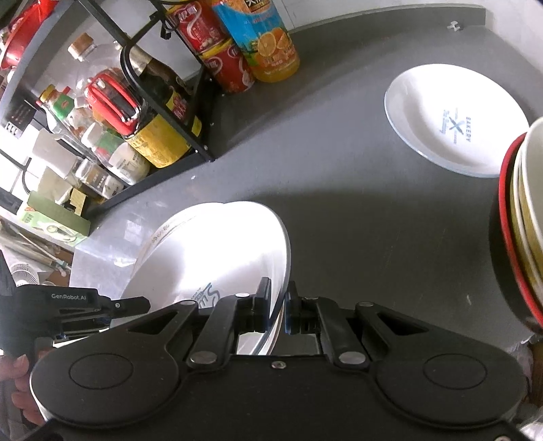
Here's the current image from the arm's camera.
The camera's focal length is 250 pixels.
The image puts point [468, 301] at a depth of 161 millimetres.
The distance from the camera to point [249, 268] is 179 millimetres.
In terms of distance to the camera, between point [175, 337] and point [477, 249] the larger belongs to point [477, 249].
